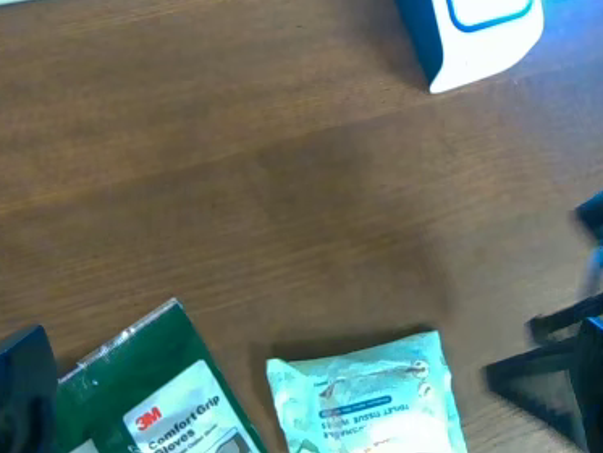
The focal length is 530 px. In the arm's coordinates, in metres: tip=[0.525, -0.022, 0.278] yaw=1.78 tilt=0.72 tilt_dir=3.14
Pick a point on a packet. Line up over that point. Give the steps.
Packet: pixel (364, 402)
Spot straight below the gripper: (240, 308)
Gap right in the picture ≈ 0.082 m
Gap up in the picture ≈ -0.057 m
Picture right, in the arm's axes = (cos(yaw), sin(yaw)) = (cos(1.78), sin(1.78)) = (-0.208, 0.978)
Picture up, in the arm's axes = (-sin(yaw), cos(yaw)) = (-0.978, -0.208)
Move = gap right × picture right + gap up × picture up = 0.082 × (-0.208, 0.978) + (-0.057) × (-0.978, -0.208) = (0.039, 0.092) m
Goal = tip + move = (0.525, -0.022) + (0.039, 0.092) = (0.564, 0.070) m
Distance to move = √(0.039² + 0.092²) = 0.100 m
Lined up already (within 0.02 m)? 0.100 ≥ 0.02, so no
